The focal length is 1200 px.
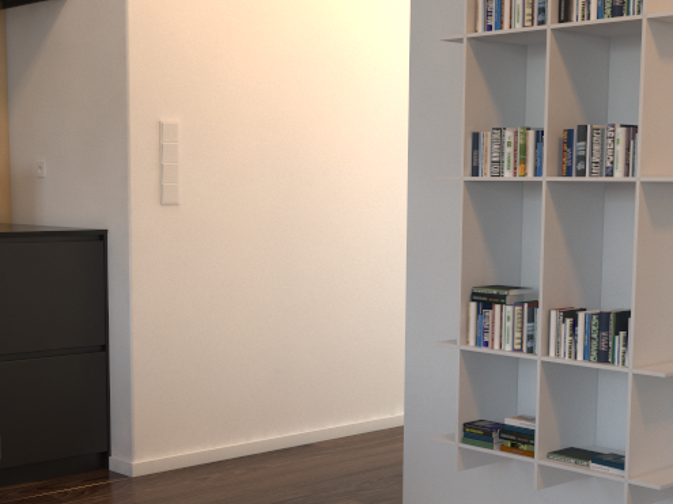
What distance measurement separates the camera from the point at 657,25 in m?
2.49

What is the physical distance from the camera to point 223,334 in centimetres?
457

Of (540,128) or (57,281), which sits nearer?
(540,128)

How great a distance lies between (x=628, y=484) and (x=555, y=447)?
25 cm

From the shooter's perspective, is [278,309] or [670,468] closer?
[670,468]

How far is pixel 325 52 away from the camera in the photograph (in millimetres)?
4858

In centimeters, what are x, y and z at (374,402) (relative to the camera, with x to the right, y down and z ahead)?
(16, 65, 514)

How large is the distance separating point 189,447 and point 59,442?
494 mm

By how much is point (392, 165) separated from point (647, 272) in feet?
8.83

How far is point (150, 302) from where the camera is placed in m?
4.33

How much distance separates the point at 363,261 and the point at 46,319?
4.68ft

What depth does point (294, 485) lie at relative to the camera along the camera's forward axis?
4.19 m

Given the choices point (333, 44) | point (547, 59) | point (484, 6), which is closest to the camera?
point (547, 59)

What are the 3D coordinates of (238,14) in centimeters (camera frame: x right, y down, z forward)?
(-36, -88, 455)

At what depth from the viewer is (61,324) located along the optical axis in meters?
4.25

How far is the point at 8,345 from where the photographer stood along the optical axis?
4110 mm

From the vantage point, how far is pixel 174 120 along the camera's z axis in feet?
14.3

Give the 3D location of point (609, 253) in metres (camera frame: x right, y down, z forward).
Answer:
(0.64, 0.00, 2.81)

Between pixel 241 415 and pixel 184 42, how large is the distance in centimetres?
142

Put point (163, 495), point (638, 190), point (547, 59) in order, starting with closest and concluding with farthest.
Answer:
point (638, 190)
point (547, 59)
point (163, 495)

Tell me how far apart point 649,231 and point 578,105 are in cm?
37

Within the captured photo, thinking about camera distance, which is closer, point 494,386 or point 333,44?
point 494,386

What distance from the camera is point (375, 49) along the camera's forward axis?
5050 mm
